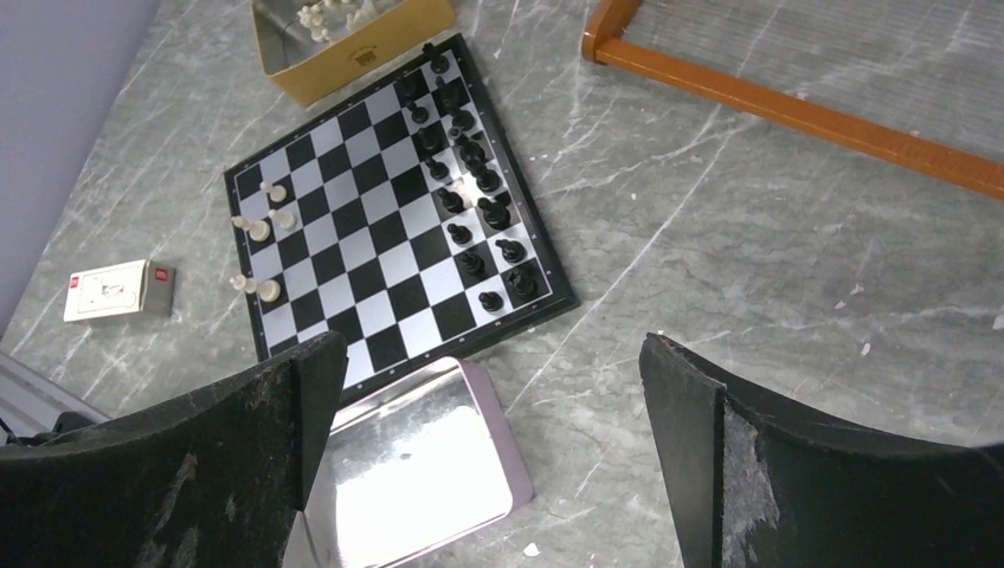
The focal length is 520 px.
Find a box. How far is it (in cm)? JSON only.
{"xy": [127, 289], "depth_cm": 50.6}
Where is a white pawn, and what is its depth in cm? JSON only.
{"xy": [283, 218], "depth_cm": 47.3}
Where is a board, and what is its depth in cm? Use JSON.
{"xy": [374, 281], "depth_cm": 43.8}
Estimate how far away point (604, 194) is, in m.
0.41
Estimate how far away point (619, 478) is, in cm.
35.7
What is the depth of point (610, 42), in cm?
41.2
